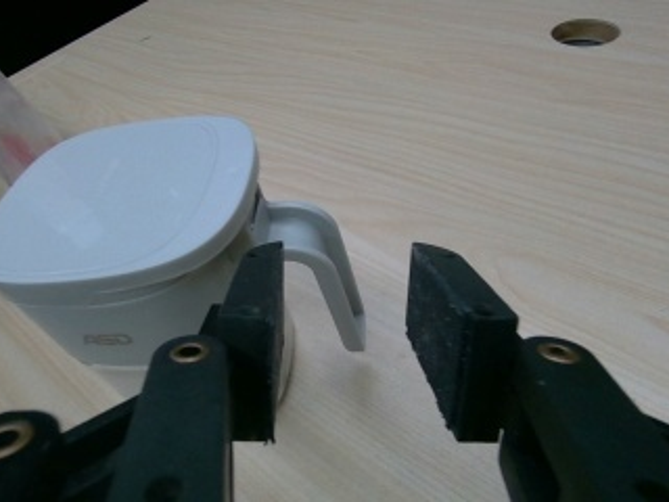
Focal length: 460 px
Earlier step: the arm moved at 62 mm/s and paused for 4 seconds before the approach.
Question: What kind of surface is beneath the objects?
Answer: They are on a light surface with a wood-grain pattern.

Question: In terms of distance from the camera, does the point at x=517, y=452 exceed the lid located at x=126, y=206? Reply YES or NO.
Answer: NO

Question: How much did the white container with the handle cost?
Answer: I can't tell its price from the photo.

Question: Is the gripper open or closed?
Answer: It is open.

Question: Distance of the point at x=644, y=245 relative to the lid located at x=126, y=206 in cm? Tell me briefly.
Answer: 24.0 centimeters

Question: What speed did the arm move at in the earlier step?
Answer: The arm moved at 62 mm/s.

